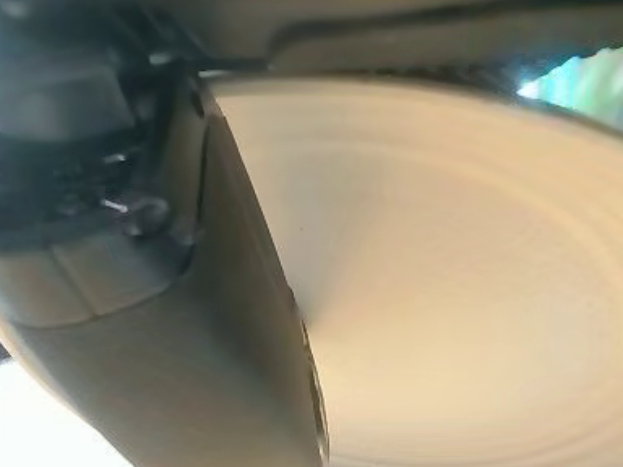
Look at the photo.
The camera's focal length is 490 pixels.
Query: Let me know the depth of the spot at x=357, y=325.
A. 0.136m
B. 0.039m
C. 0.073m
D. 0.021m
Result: A.
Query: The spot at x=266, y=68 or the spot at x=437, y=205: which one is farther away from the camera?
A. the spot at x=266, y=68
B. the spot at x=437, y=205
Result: B.
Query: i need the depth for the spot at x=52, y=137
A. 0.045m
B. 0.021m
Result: A.
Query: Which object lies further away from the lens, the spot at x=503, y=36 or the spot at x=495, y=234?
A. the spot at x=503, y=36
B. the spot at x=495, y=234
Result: B.
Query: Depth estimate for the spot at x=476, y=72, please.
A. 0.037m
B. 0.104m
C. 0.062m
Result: C.
